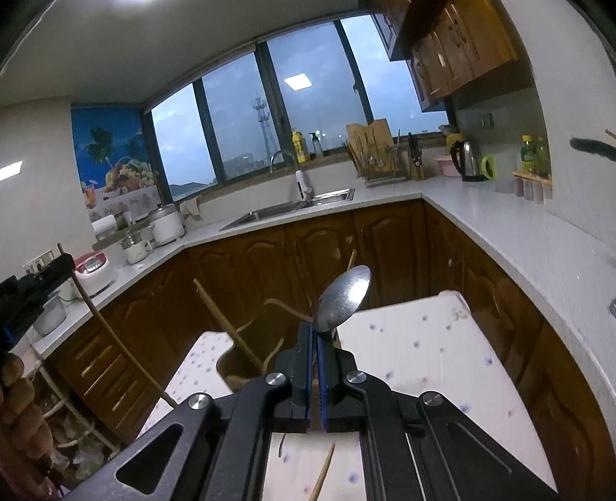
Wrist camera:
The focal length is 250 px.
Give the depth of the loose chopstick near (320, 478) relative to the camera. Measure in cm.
20.9cm.
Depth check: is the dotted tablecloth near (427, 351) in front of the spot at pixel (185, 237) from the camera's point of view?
Yes.
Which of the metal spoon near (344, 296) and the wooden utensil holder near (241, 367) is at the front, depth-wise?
The metal spoon.
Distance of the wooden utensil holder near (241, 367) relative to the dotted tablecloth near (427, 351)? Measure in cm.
29.6cm.
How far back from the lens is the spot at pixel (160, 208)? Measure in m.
1.663m.
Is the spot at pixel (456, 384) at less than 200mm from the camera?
No.
